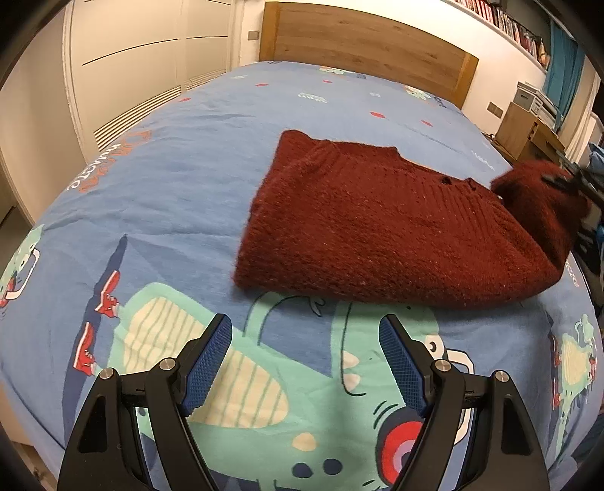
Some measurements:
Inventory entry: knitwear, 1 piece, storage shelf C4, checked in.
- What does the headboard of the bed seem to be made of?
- The headboard seems to be made of wood.
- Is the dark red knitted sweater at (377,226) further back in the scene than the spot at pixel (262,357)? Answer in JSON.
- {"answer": true}
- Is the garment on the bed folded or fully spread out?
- Folded, partly
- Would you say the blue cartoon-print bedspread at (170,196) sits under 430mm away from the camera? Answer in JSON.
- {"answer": true}
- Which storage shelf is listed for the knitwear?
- Shelf C4
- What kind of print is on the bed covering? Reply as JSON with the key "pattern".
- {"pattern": "cartoon creatures"}
